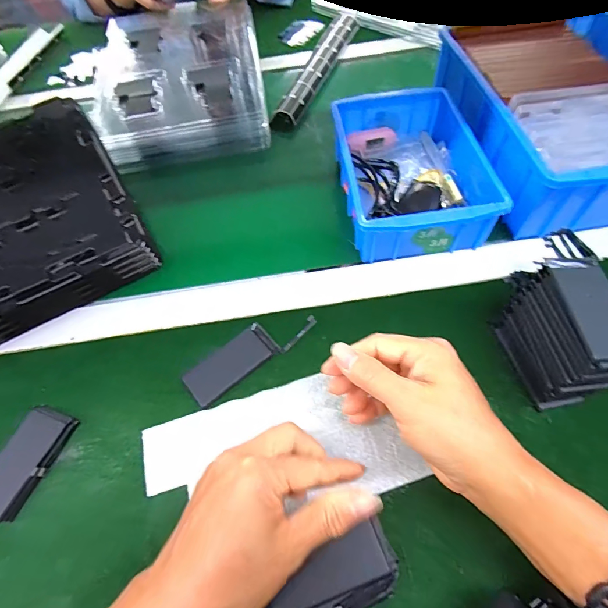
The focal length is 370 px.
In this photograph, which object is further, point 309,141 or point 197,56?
point 197,56

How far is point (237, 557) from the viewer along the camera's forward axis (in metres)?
0.181

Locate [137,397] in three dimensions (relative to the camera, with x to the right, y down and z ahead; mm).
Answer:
(-143, 80, 319)

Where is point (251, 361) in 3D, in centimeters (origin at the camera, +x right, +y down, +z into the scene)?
(-4.6, 5.0, 32.3)

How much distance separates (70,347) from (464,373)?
13.45 inches

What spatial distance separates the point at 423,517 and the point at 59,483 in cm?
27.1

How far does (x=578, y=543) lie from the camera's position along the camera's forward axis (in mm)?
185

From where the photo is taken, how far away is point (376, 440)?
28.4 centimetres

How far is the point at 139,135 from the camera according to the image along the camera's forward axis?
0.482 meters

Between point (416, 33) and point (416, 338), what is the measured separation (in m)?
0.628

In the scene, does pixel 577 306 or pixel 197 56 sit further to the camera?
pixel 197 56

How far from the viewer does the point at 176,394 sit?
1.037ft

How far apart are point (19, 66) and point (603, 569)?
3.103 feet

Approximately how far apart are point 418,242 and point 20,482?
1.241 feet

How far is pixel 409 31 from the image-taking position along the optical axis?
63.1 cm

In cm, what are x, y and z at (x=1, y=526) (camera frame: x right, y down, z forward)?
(-22.0, 16.2, 27.0)

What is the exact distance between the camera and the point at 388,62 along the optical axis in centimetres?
61.0

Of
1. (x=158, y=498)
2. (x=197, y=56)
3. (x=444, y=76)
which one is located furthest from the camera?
(x=197, y=56)

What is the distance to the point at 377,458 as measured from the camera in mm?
276

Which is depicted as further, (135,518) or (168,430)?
(168,430)

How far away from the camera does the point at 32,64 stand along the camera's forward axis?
65.4cm

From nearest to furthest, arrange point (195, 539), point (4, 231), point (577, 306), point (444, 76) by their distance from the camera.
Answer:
point (195, 539)
point (577, 306)
point (4, 231)
point (444, 76)

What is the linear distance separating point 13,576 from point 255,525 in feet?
0.653
